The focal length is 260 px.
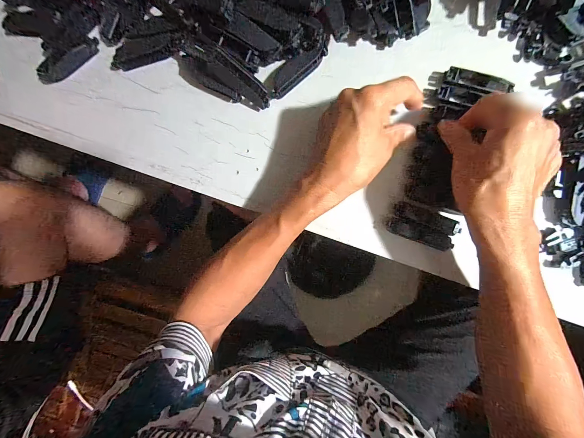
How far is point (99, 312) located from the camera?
645 mm

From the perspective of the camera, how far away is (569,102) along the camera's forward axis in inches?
10.19

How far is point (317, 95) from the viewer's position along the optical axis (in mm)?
284

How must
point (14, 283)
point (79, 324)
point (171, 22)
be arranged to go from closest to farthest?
point (171, 22), point (14, 283), point (79, 324)

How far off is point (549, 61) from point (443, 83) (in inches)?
4.19

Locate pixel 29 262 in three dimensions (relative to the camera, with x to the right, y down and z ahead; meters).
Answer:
(-0.428, 0.071, 0.417)

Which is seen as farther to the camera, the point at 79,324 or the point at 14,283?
the point at 79,324

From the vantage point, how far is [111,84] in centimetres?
28.8

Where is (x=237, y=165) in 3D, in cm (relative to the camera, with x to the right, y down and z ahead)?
(-6.3, -6.1, 29.3)

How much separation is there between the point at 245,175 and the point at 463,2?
0.938 ft

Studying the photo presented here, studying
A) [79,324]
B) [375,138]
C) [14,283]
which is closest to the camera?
[375,138]

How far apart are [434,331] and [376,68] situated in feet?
1.283

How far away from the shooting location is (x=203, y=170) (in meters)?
0.297

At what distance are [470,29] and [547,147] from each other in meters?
0.161

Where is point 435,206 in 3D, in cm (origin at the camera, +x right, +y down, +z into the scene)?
(15.5, -1.3, 27.6)

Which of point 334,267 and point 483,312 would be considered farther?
point 334,267

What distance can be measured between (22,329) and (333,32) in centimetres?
65.3

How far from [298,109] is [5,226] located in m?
0.472

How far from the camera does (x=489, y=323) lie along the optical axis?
236 mm

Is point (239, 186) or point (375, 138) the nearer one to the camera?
point (375, 138)

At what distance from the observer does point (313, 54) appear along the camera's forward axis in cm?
26.2

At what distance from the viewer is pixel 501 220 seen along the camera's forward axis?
0.633ft

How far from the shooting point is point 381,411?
0.236 metres
